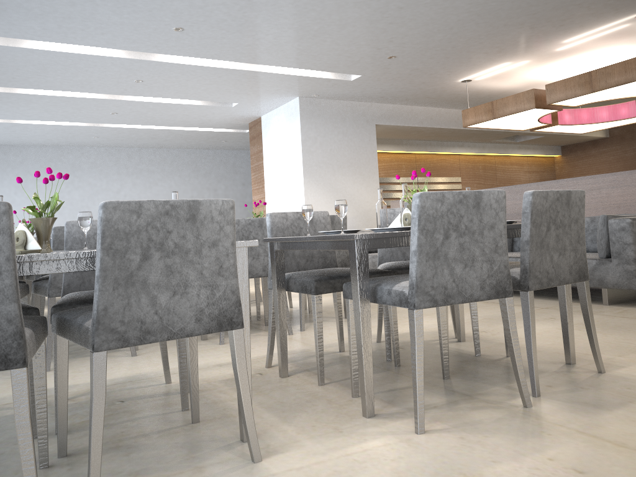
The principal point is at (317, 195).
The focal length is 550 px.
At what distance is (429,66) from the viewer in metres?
6.44

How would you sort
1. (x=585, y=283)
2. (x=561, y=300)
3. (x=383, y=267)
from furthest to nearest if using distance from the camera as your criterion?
1. (x=383, y=267)
2. (x=561, y=300)
3. (x=585, y=283)

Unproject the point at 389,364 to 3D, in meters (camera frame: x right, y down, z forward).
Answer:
(0.34, 0.81, 2.62)

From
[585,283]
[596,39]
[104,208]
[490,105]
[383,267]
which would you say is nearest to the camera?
[104,208]

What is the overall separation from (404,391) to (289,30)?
3.71m

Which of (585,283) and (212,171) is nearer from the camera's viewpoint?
(585,283)

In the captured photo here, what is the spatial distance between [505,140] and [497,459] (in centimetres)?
985

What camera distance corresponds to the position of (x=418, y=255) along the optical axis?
1.78 m

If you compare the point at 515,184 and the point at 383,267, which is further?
the point at 515,184

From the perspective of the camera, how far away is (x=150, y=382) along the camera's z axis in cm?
254

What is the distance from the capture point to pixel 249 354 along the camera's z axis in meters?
1.76

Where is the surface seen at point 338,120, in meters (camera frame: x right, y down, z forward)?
(0.29, -1.06, 7.78)

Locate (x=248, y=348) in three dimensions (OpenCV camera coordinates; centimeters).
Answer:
(-22, 49, 176)

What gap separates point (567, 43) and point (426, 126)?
2.92 metres

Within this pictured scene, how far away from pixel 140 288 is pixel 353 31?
4186 mm

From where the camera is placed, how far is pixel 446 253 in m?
1.82

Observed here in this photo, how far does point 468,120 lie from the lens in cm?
708

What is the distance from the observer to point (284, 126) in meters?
7.91

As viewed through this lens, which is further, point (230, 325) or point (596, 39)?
point (596, 39)

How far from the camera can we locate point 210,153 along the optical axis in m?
11.6

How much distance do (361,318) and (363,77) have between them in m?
5.21

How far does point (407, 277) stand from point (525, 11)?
12.4 feet

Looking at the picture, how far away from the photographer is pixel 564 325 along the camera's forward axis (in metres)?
2.45
